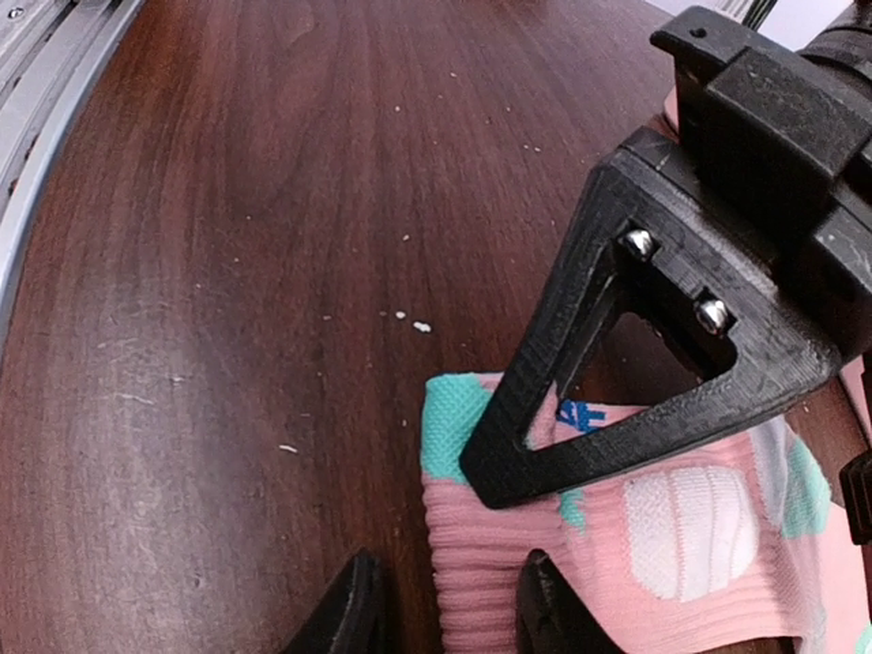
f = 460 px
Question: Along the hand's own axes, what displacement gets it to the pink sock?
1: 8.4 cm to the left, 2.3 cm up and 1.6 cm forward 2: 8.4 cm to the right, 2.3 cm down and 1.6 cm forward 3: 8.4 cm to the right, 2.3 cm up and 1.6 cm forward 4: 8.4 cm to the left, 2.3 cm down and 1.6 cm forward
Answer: 2

